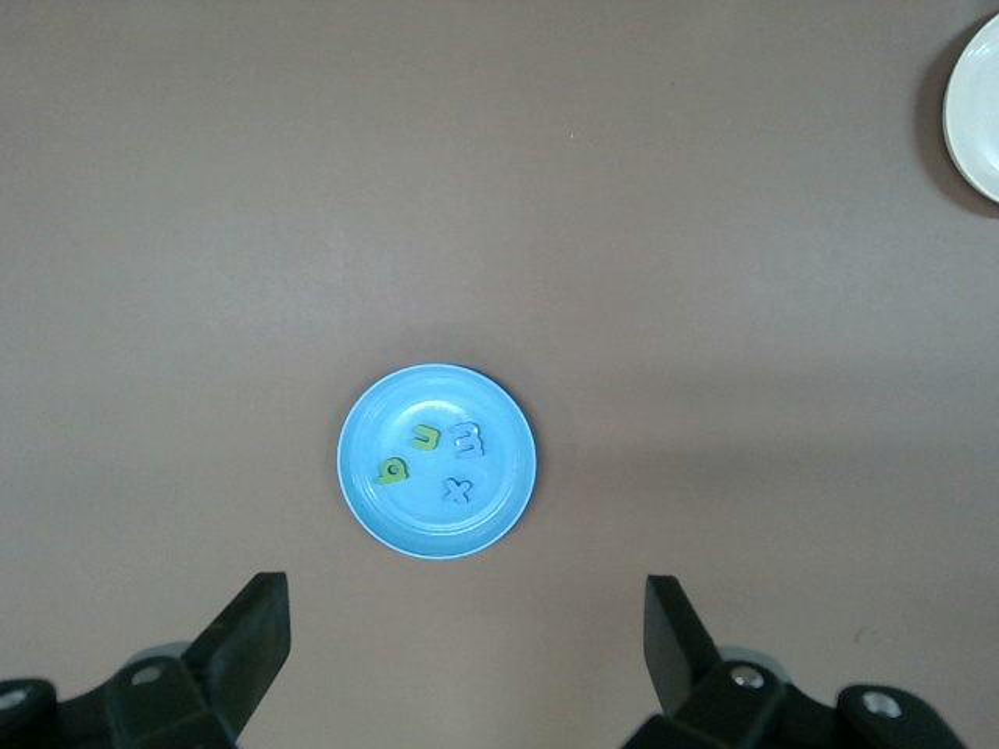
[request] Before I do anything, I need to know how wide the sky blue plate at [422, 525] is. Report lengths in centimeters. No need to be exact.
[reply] About 20 centimeters, judging by the image.
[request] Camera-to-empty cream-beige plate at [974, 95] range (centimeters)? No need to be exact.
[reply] I'd estimate 57 centimeters.
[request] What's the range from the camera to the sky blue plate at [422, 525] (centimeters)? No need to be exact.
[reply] About 63 centimeters.
